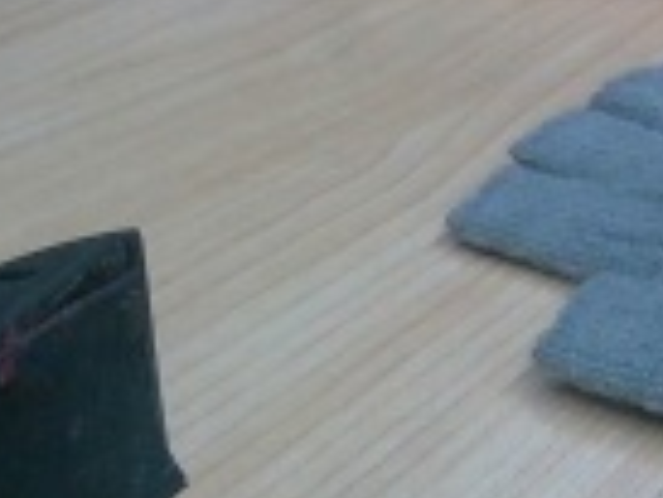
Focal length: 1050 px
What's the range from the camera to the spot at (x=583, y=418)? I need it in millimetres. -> 171 millimetres.
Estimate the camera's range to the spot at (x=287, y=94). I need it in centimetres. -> The depth is 28 centimetres.
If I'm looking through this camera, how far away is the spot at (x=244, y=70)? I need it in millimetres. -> Maybe 294 millimetres.
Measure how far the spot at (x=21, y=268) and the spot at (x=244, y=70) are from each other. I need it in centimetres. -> I'd say 21 centimetres.
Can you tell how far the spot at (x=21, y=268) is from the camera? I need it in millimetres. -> I'd say 89 millimetres.
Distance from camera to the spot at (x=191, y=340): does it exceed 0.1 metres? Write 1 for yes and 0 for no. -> 1
